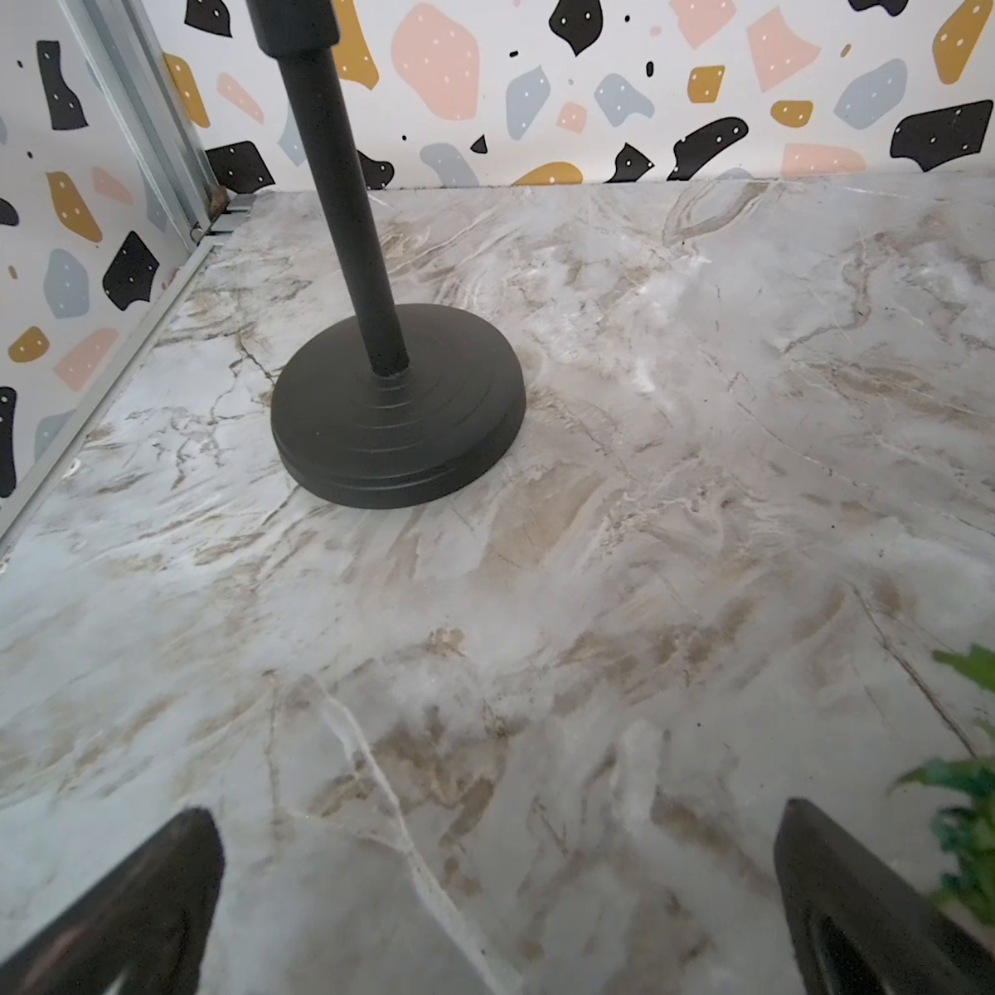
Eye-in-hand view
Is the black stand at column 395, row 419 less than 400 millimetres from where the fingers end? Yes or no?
yes
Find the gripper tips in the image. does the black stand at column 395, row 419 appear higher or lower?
higher
